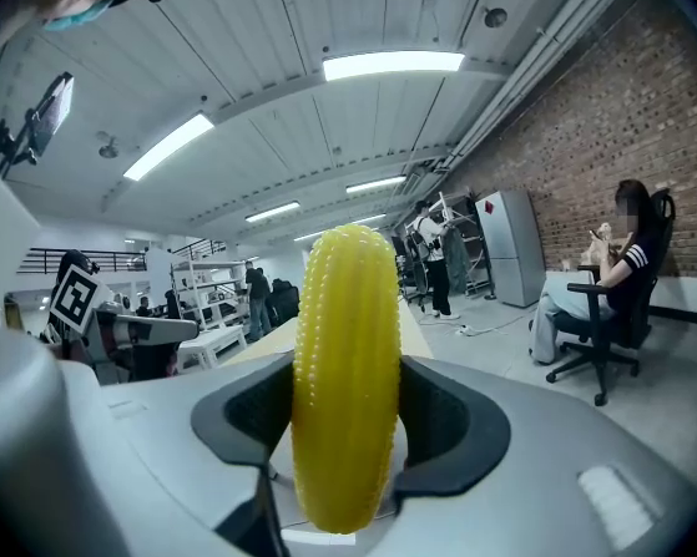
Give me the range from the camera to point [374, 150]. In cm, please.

Looks like 271.7 cm.

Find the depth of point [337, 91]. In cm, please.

Roughly 141.1 cm.

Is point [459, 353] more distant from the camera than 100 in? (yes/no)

no

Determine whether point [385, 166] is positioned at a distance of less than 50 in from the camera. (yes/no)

no

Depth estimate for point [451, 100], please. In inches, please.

The depth is 65.6 in.

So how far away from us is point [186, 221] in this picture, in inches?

Roughly 126.3 in.

